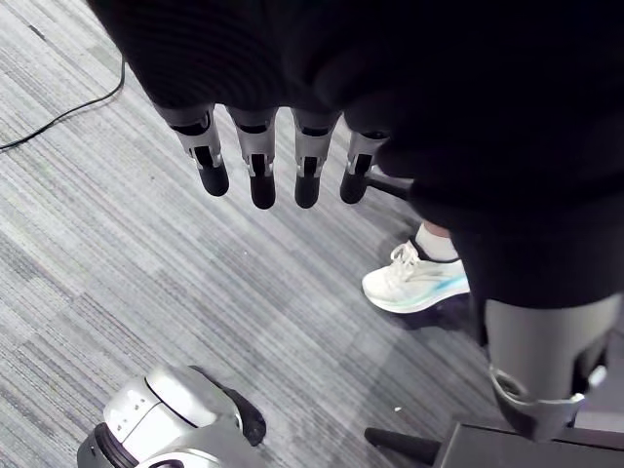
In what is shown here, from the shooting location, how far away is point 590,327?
0.046 meters

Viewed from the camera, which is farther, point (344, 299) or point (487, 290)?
point (344, 299)

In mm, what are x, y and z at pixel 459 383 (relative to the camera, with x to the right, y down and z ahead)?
(340, 335, 699)

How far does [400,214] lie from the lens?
824 mm

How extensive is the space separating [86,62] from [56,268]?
0.484 metres

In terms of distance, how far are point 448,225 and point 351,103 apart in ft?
0.098

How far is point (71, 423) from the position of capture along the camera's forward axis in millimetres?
442

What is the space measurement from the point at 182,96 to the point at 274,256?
1.938ft

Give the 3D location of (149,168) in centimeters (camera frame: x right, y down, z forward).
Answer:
(-36.0, -16.2, 62.6)

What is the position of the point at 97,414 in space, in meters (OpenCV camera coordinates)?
(-0.345, 0.268, 0.457)

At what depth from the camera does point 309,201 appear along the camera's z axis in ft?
0.579

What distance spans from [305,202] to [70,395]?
53.5 cm

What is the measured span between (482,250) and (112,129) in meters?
0.781

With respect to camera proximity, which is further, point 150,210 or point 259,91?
point 150,210

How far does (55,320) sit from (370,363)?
0.589m

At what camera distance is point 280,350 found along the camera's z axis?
593 mm

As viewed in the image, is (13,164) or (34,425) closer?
(34,425)

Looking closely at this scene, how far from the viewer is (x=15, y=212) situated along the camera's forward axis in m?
0.512

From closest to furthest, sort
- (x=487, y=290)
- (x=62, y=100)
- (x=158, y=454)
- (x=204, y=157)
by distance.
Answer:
(x=487, y=290) → (x=204, y=157) → (x=158, y=454) → (x=62, y=100)

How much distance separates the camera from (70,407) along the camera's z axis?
0.448 metres

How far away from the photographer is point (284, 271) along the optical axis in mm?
653

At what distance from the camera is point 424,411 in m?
0.650

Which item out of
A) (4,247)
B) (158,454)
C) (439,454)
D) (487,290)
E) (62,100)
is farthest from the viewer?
(62,100)
